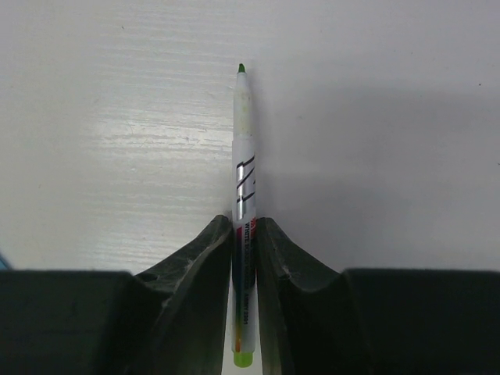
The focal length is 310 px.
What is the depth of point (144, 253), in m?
0.161
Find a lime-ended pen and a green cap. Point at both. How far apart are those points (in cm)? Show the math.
Lime-ended pen: at (244, 146), depth ≈ 13.2 cm
Green cap: at (244, 359), depth ≈ 13.1 cm
Difference in the image plane ≈ 9.2 cm
Depth difference = 13.2 - 13.1 = 0.1 cm
Total distance = sqrt(difference in the image plane^2 + depth difference^2) = sqrt(9.2^2 + 0.1^2) = 9.2 cm
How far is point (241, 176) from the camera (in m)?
0.130
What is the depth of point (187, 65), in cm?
14.7
